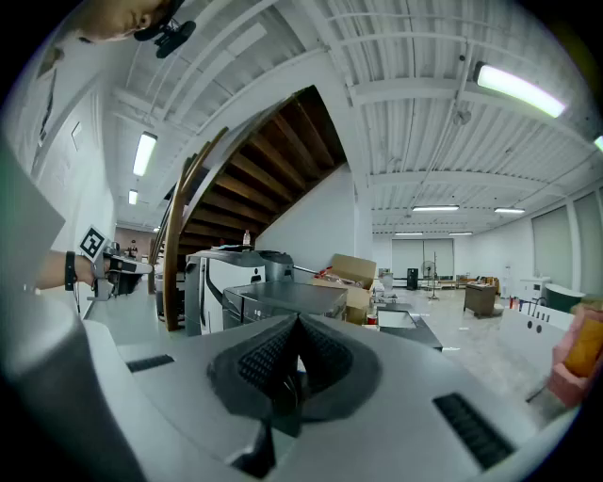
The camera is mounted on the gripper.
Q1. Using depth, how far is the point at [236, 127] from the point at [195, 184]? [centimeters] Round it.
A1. About 105 cm.

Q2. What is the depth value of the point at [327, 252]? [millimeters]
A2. About 1927 mm.

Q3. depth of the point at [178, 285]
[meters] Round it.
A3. About 1.55 m.

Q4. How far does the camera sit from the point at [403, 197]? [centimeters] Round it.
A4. About 275 cm.

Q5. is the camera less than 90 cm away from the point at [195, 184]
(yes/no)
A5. No.

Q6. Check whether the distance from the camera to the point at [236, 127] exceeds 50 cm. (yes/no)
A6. Yes.

